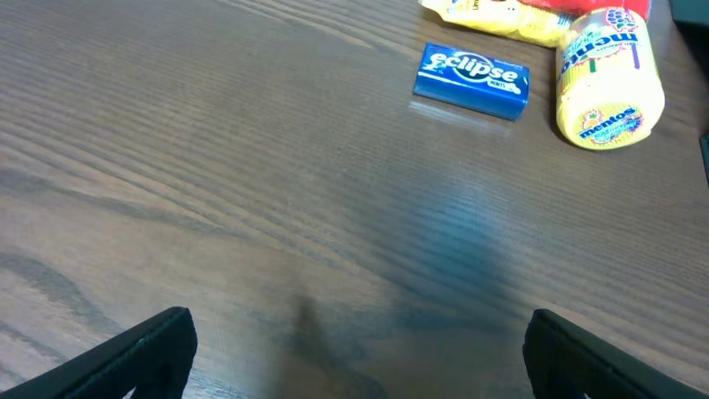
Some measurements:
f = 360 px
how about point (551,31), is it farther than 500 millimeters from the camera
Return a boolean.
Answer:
false
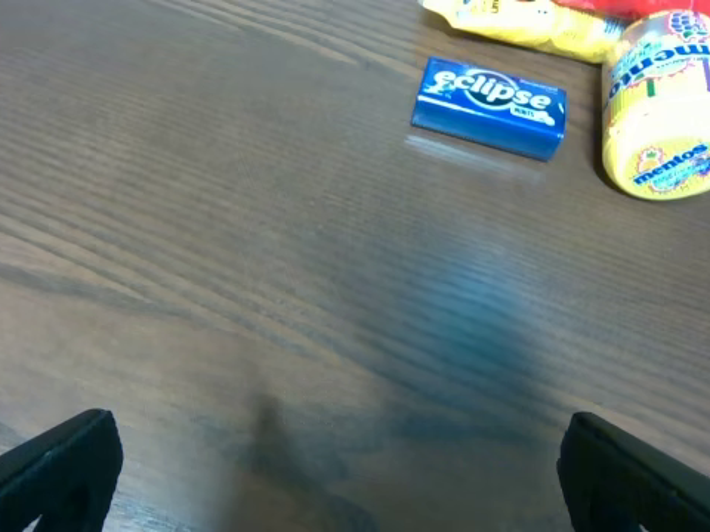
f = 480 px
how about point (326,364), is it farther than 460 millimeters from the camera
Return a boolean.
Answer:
false
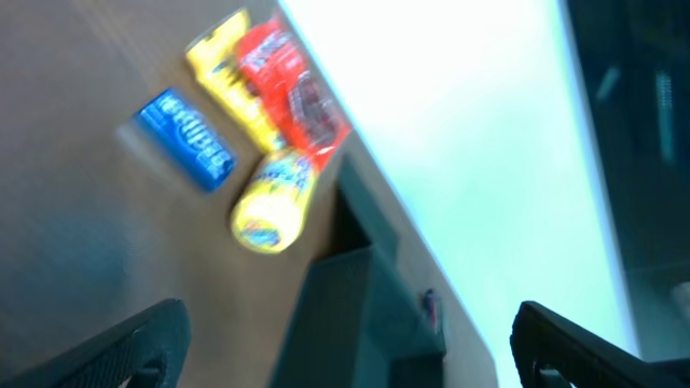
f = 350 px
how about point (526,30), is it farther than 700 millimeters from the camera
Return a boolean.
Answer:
false
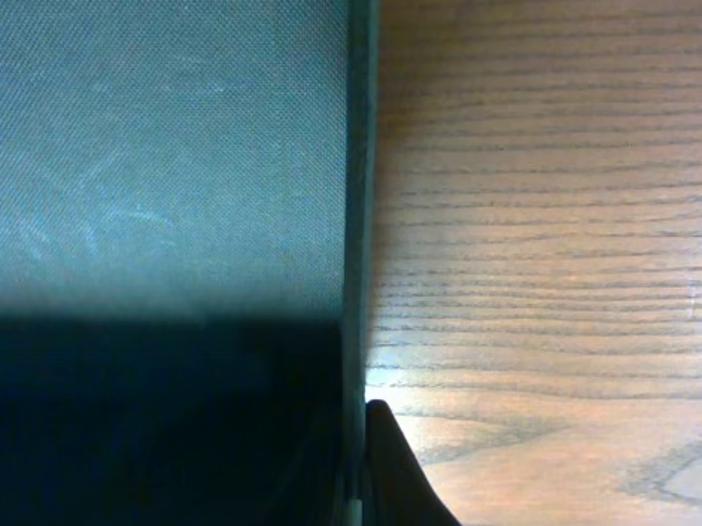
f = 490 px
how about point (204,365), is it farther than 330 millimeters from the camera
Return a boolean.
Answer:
false
